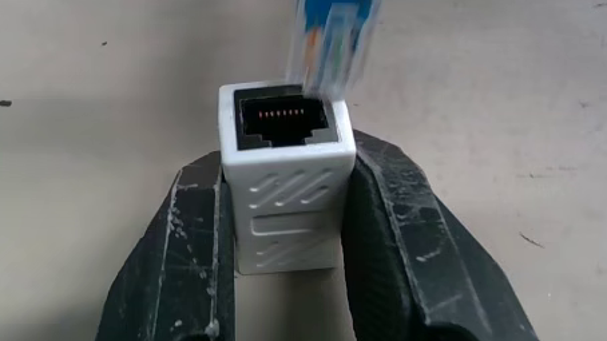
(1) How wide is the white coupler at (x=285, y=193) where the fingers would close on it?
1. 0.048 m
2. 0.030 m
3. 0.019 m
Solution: 3. 0.019 m
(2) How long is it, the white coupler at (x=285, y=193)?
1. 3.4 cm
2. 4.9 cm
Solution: 1. 3.4 cm
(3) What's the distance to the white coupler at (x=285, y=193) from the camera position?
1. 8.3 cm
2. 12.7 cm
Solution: 1. 8.3 cm
